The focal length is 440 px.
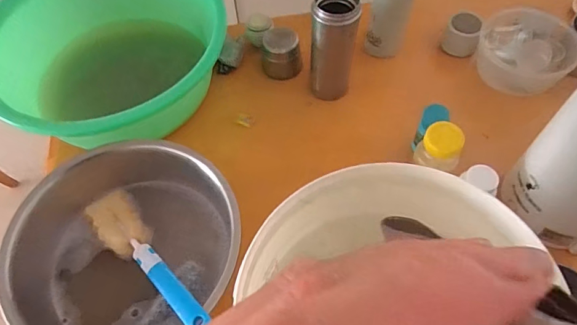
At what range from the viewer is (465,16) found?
75.7 cm

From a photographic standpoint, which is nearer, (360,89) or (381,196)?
(381,196)

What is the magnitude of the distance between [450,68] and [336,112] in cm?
24.6

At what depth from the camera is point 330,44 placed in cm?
72.2

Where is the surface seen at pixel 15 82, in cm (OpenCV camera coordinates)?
(-42.3, -12.3, 67.5)

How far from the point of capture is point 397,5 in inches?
28.77

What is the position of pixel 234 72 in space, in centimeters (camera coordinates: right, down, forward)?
(-9.5, -15.7, 76.8)

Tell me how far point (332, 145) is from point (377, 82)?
0.137 metres

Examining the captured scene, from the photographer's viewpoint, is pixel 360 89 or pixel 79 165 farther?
pixel 360 89

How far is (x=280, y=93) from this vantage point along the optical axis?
75.3cm

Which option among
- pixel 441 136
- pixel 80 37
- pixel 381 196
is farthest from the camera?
pixel 80 37

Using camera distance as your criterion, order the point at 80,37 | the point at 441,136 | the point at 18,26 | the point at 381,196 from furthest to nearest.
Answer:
the point at 80,37
the point at 18,26
the point at 441,136
the point at 381,196

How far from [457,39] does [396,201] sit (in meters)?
0.498

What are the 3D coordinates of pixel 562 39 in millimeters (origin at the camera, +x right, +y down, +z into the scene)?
(459, -206, 731)

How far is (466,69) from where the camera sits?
0.812 m

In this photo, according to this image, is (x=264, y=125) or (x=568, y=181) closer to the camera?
(x=568, y=181)

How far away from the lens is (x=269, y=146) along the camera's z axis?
73.5 cm

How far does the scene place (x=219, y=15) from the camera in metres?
0.658

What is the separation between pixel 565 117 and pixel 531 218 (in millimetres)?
156

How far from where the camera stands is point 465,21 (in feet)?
2.493

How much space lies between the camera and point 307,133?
744mm

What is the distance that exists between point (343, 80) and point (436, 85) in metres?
0.195

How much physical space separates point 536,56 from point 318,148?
14.37 inches
